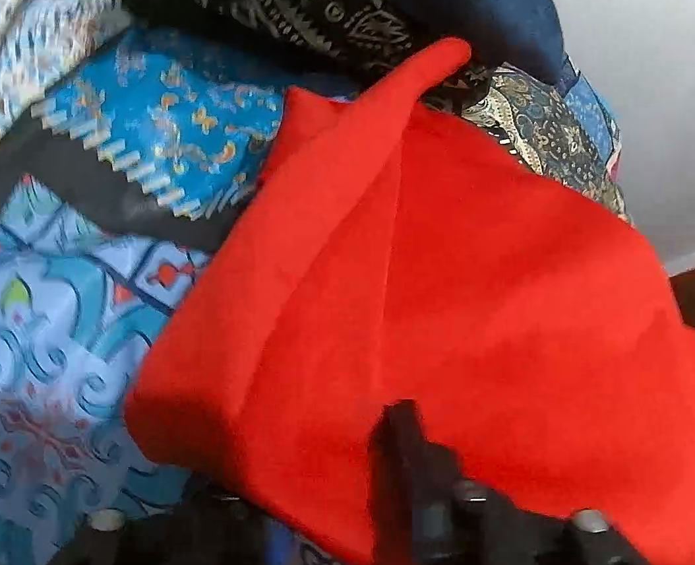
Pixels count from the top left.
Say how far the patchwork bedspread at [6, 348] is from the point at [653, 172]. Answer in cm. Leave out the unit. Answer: 205.2
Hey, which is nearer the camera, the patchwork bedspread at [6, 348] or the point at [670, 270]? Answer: patchwork bedspread at [6, 348]
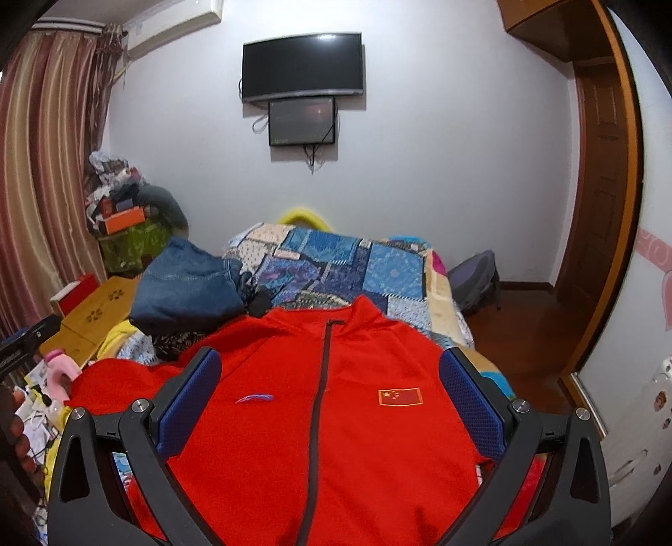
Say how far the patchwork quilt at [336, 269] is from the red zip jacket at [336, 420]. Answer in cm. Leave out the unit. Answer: 55.9
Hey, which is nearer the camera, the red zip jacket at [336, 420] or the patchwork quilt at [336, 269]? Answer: red zip jacket
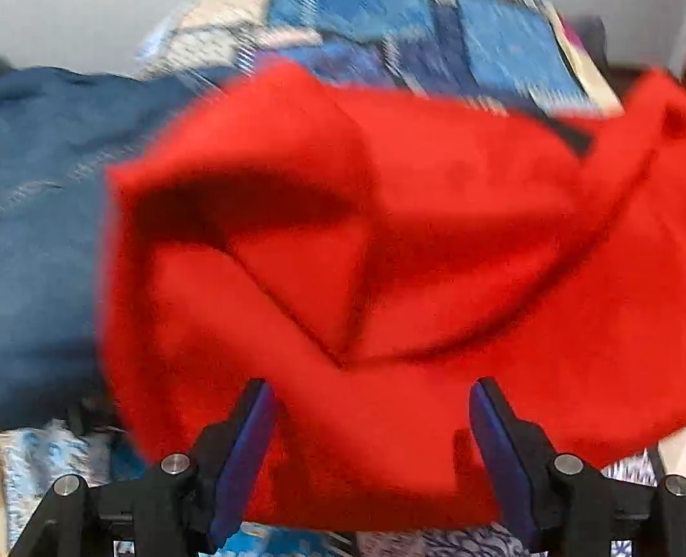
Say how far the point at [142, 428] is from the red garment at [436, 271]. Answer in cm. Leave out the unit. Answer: 13.4
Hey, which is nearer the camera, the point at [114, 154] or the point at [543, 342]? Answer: point at [543, 342]
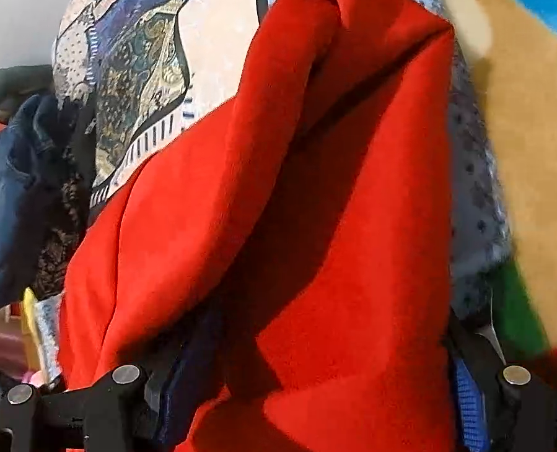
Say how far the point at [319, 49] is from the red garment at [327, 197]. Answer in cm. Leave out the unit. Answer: 4.2
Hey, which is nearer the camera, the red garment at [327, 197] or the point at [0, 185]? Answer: red garment at [327, 197]
